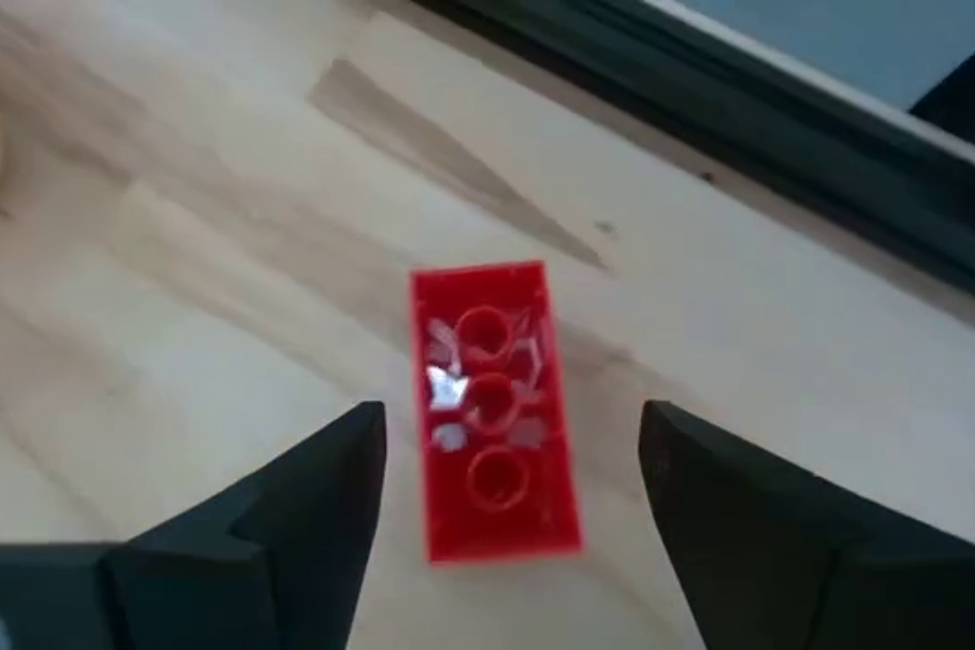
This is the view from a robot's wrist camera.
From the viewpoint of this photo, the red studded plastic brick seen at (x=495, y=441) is 13 centimeters away.
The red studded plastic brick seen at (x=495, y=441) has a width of 3 centimeters.
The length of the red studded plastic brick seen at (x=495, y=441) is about 6 centimeters.
